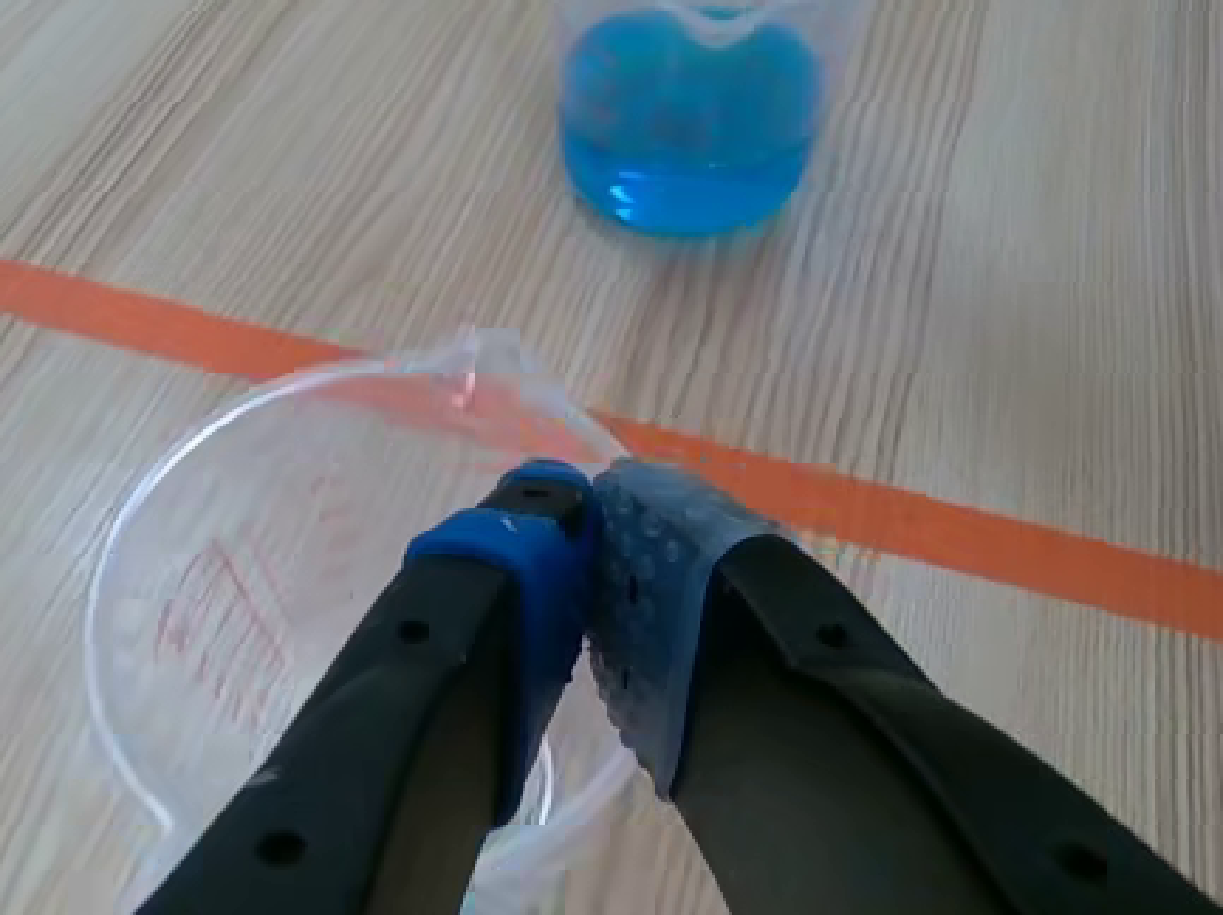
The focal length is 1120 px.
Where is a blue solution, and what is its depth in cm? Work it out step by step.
Pixel: (684, 134)
Endpoints: (560, 110), (812, 143)
Span in pixels = √((812 − 560)² + (143 − 110)²) = 254 px
True span ≈ 7.2 cm
Distance = focal length × true span ÷ span in pixels = 1120 × 7.2 ÷ 254 = 31.7 cm
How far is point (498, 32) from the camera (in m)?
0.392
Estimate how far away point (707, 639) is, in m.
0.104
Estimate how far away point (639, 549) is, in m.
0.114
